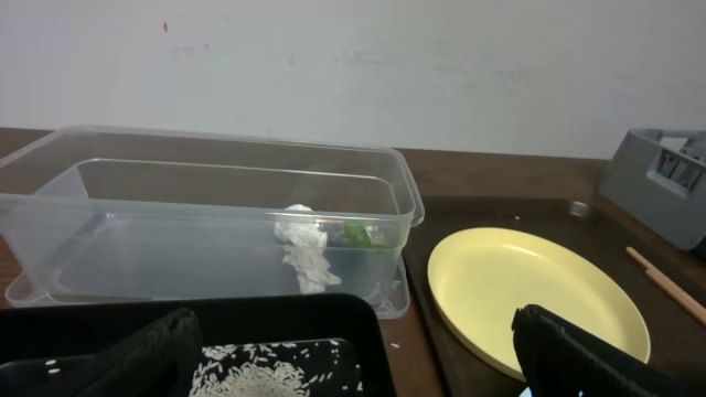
The chopstick at 682,298 is to the right of the end effector, true?
Answer: yes
Side offset from my fingertips to the plate at 501,269 (cm)?
Answer: right: 14.9
How much approach distance remains between the fingertips and the plate at 501,269 (cm)?
Answer: 22.6
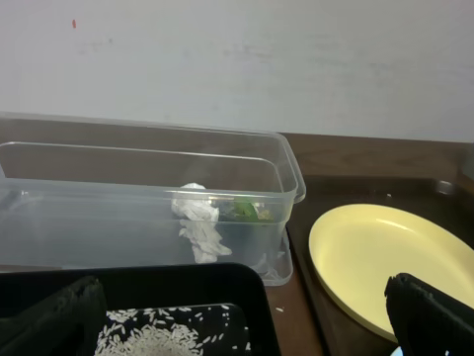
The plate at 374,241 is to the right of the end effector, true?
Answer: yes
How much approach distance remains between the fingertips and the plate at 374,241 (cm)?
Answer: 22.6
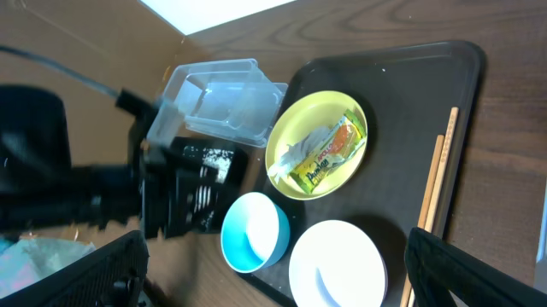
The plate at 337,267 is to the right of the end effector, true?
Answer: yes
How much approach distance remains between the fingertips and the chopstick at 447,145 (cm)?
Answer: 22.7
